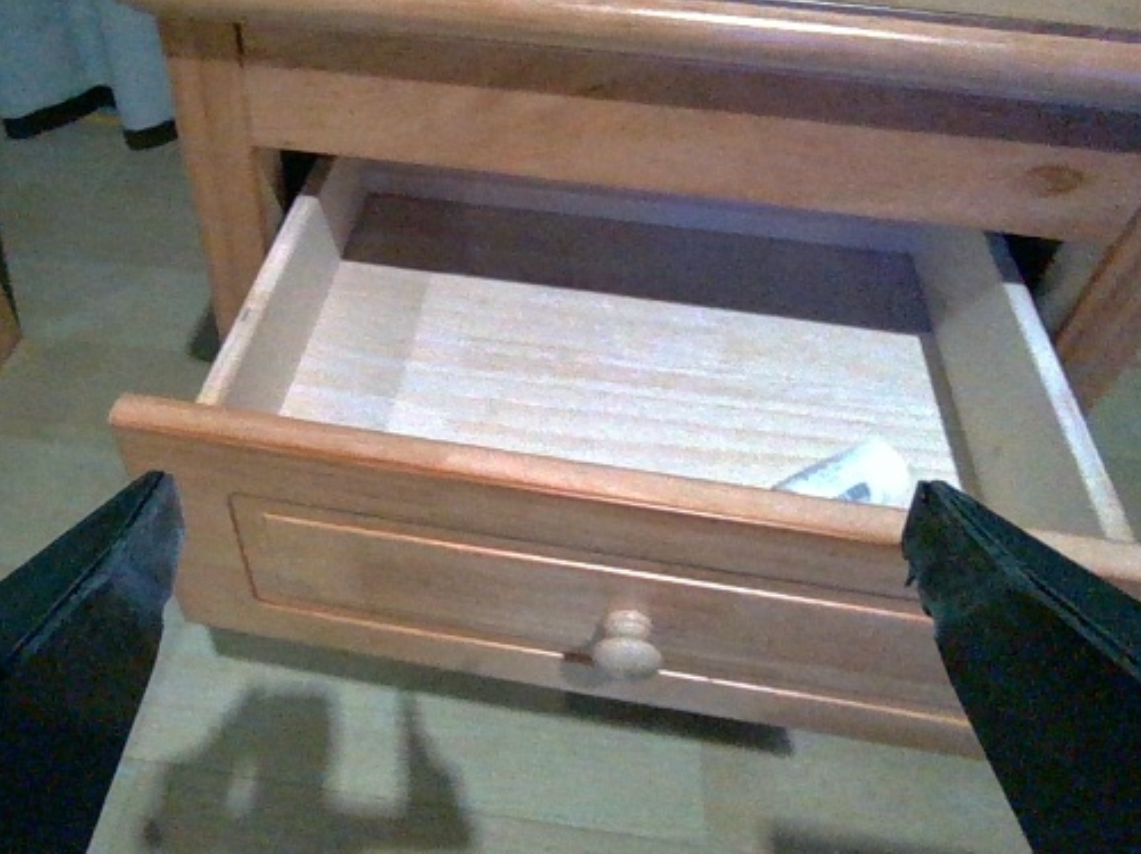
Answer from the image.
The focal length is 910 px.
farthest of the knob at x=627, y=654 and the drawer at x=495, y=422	drawer
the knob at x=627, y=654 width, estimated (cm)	2.2
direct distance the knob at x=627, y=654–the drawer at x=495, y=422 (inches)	6.3
